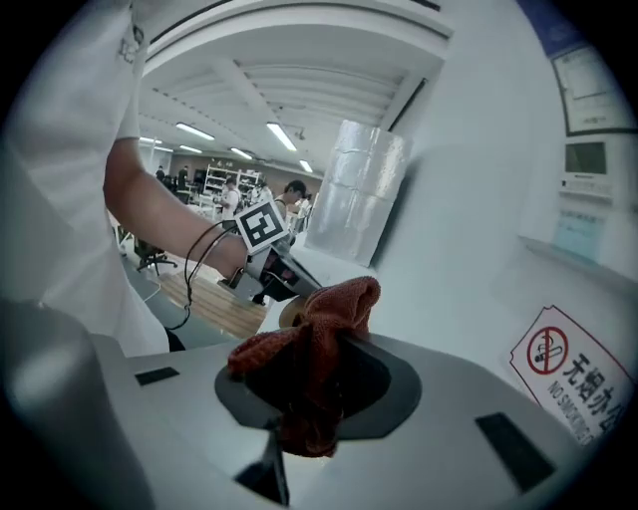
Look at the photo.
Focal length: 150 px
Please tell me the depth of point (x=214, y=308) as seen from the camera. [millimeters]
Close to 1391 mm.
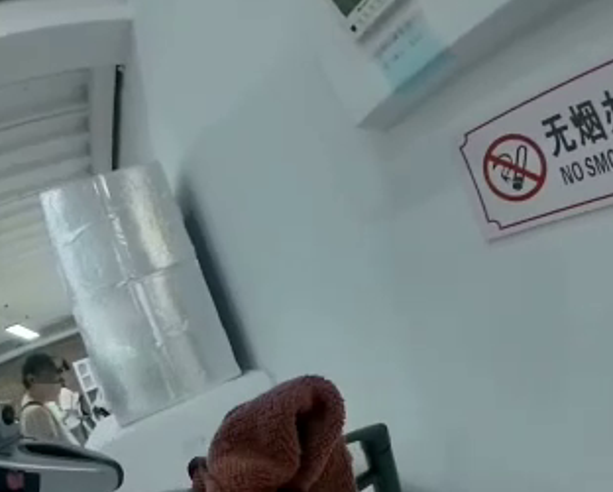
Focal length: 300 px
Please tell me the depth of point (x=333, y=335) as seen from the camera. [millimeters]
Close to 532 mm.
